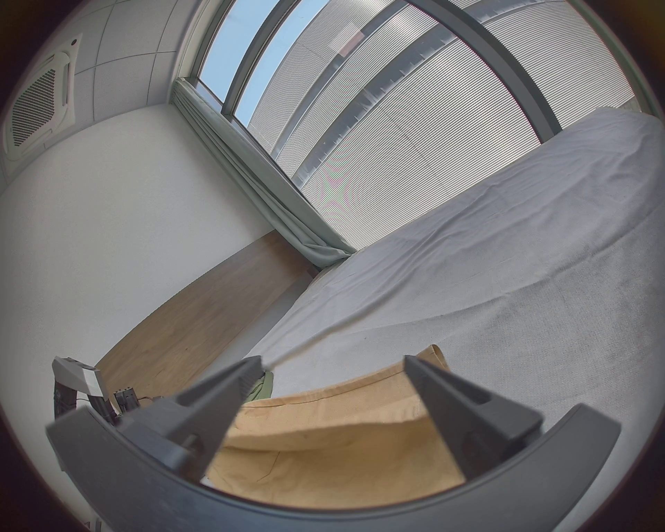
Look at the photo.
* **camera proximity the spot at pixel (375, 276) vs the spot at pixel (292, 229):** the spot at pixel (375, 276)
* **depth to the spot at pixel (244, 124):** 113.4 cm
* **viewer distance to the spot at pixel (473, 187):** 56.1 cm
